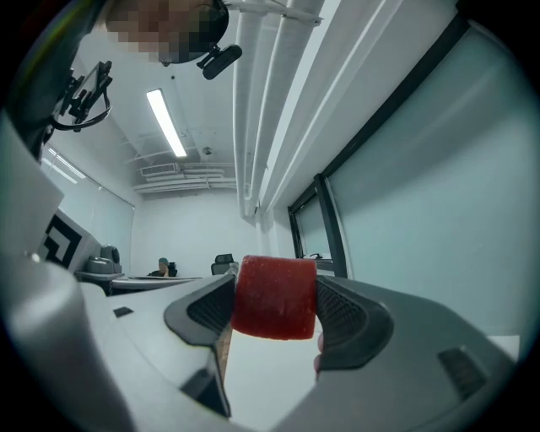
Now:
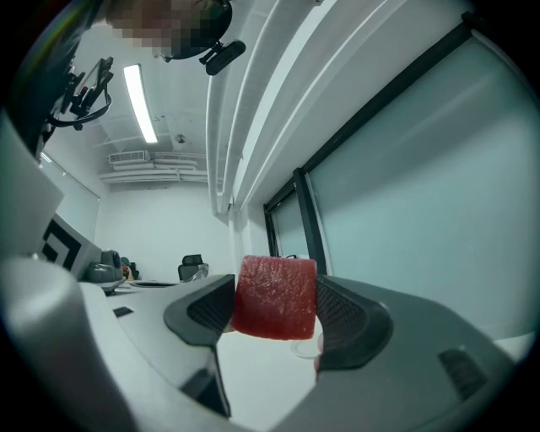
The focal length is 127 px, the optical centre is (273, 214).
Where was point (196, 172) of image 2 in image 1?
[223, 179]
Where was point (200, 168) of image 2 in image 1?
[227, 175]
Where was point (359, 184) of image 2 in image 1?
[374, 188]
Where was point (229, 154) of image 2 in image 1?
[255, 163]
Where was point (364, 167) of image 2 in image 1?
[377, 173]
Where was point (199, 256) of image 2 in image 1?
[230, 255]
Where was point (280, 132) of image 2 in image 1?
[299, 143]
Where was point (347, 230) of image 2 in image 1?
[364, 231]
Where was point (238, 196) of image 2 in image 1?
[264, 200]
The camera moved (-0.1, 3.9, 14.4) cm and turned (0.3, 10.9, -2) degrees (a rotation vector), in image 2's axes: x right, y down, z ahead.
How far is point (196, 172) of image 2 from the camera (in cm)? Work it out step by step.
Match in image 1: (223, 179)
Lens distortion: too large to triangulate
Depth by eye ≈ 226.8 cm
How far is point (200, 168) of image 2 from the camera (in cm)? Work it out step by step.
Match in image 1: (227, 175)
Lens distortion: too large to triangulate
Depth by eye ≈ 242.9 cm
